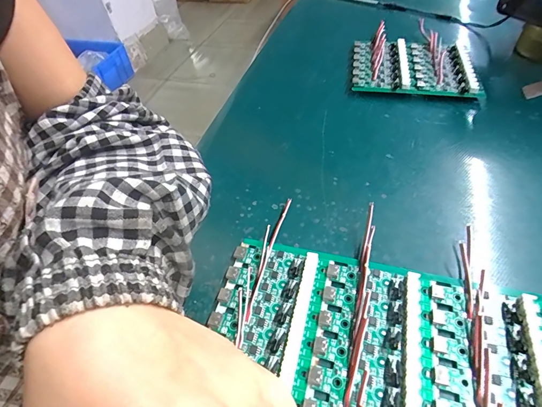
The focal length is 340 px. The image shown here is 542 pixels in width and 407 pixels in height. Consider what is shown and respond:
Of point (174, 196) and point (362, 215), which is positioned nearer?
point (174, 196)

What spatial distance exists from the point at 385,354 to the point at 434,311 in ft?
0.13

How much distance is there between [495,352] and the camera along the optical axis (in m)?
0.18

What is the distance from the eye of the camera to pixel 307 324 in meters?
0.20

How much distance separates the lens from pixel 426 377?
7.04 inches

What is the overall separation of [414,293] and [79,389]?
17.5 centimetres

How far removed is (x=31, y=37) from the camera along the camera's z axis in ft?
0.69

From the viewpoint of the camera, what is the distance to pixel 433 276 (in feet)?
0.70

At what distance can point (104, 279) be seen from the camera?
0.460 ft

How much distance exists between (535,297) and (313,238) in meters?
0.13

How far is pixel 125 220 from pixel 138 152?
105 mm

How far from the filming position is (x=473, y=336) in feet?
0.62

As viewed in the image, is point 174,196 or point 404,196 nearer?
point 174,196

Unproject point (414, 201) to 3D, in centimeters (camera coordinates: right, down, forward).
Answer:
(10.8, -0.2, 25.8)

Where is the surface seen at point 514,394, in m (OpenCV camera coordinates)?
(0.122, 0.096, 0.170)

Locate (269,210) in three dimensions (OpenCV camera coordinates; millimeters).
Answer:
(-1, 6, 261)

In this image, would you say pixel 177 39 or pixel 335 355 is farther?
pixel 177 39

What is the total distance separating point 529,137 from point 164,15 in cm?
204.7

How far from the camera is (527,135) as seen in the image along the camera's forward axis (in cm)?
29.3

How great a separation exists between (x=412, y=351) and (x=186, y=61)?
2184 millimetres

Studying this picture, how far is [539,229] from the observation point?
23.2 cm

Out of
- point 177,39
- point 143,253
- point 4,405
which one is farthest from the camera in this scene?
point 177,39

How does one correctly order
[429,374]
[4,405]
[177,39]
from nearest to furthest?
[429,374], [4,405], [177,39]
